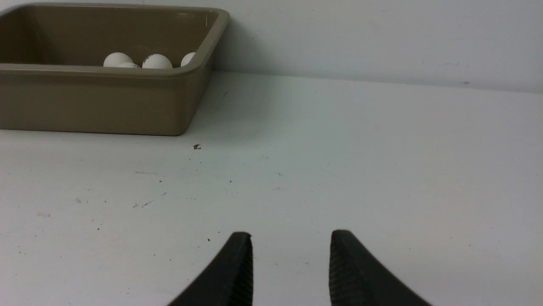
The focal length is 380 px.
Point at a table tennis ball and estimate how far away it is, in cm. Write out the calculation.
Location: (157, 62)
Edges: (144, 61), (169, 61)
Size in pixels = 169 - 144 = 25 px
True size: about 3.3 cm
Distance from the camera = focal length * true size / size in pixels = 380 * 3.3 / 25 = 50.2 cm
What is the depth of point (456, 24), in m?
0.513
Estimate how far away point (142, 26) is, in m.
0.542
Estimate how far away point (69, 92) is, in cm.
39.2
